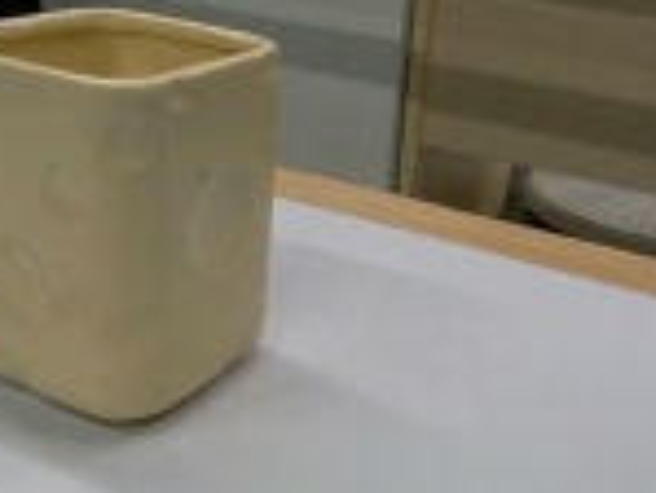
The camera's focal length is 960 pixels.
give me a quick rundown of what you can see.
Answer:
a cream-coloured, square-ish container with rounded corners and an open top stands on the left, partly cut off by the edge of the photo. faint raised shapes are visible on its sides. behind it are some blurry grey and brownish panels, plus part of a pale rounded thing on the right.
Would the spot at (328, 451) be more than 15 centimetres from the camera in this shot?
Answer:
Yes
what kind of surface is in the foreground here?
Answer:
it's a flat, white or pale grey tabletop with a light wood-coloured edge.
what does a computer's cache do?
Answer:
it keeps recently or often used data somewhere quick to reach, so the computer doesn't have to fetch it from slower storage each time.
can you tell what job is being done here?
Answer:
not really, no action is visible, though the camera might be lining up with the container to pick it up or look it over.
